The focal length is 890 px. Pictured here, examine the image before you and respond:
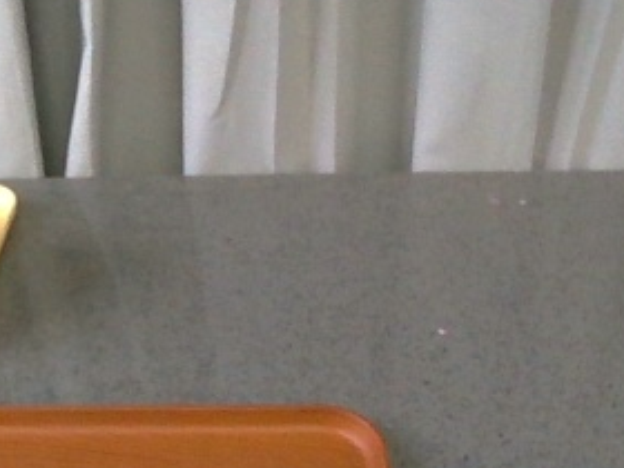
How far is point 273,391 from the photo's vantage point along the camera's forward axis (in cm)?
48.5

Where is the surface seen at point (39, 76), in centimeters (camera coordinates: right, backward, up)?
(-21.1, -68.3, 12.0)

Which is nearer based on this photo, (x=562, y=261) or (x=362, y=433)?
(x=362, y=433)

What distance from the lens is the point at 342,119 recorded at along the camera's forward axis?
0.698m

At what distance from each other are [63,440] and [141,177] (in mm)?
309

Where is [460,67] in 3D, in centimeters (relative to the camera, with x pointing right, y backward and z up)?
(10.8, -66.7, 12.1)

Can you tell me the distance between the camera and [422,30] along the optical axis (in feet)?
2.205

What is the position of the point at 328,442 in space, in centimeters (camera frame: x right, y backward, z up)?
(0.8, -44.9, -10.7)

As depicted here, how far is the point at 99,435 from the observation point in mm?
450

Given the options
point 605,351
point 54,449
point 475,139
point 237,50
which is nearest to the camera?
point 54,449

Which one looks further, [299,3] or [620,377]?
[299,3]

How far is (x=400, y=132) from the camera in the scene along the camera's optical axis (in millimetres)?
721

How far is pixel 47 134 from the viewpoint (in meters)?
0.709

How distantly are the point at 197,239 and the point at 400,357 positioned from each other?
0.188 metres

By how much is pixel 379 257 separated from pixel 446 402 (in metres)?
0.152

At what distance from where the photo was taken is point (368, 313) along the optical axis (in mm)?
553

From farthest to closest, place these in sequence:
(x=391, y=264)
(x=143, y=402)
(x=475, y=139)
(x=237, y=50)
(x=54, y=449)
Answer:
1. (x=475, y=139)
2. (x=237, y=50)
3. (x=391, y=264)
4. (x=143, y=402)
5. (x=54, y=449)

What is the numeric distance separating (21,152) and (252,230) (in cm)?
20.7

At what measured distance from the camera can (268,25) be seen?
0.638 m

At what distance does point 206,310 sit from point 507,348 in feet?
0.603

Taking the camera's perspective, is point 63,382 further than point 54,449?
Yes

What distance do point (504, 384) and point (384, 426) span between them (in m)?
0.078

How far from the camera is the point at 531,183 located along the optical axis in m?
0.709
